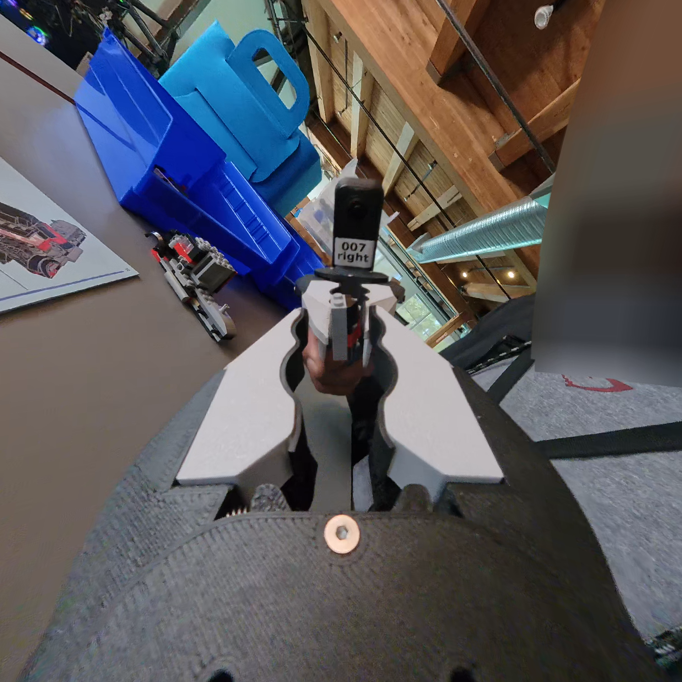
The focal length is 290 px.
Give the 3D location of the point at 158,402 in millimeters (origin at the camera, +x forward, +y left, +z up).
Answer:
(167, 106, -36)

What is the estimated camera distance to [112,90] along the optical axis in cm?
34.1

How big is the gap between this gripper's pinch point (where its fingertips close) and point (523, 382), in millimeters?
198

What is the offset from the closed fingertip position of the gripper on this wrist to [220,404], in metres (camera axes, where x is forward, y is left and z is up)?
(-0.071, 0.034, -0.034)

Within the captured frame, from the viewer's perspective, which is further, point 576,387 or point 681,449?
point 576,387

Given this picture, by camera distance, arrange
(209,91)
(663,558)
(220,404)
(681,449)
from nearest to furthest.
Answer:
1. (220,404)
2. (663,558)
3. (681,449)
4. (209,91)

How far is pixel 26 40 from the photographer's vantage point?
0.413 metres

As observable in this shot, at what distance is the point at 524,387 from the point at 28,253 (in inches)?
14.16

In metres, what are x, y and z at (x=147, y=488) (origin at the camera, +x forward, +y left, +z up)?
(0.061, 0.041, -0.032)

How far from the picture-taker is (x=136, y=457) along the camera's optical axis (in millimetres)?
135

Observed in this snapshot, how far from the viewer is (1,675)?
7.2 cm

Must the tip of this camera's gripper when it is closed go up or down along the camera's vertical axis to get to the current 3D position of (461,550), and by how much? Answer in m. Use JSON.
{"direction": "down", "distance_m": 0.051}

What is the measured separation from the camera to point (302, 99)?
23.03 inches

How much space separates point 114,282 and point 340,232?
7.43 inches

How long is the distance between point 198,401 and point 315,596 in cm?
5.8

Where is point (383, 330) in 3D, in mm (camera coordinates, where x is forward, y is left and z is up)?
(116, -17, 4)

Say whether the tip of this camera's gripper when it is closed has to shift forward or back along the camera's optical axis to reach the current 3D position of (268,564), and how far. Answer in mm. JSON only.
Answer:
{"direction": "back", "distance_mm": 106}

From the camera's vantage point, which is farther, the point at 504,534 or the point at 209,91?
the point at 209,91

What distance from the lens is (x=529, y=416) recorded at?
0.739 feet

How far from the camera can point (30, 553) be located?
0.292ft

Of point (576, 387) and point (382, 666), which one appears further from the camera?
point (576, 387)

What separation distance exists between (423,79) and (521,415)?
442.8cm

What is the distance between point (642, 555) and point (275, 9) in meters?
7.094

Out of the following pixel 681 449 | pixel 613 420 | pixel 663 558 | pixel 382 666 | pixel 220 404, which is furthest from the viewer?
pixel 613 420

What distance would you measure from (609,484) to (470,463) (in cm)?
16.4

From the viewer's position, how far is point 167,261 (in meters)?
0.272

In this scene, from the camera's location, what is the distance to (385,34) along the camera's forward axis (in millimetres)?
3213
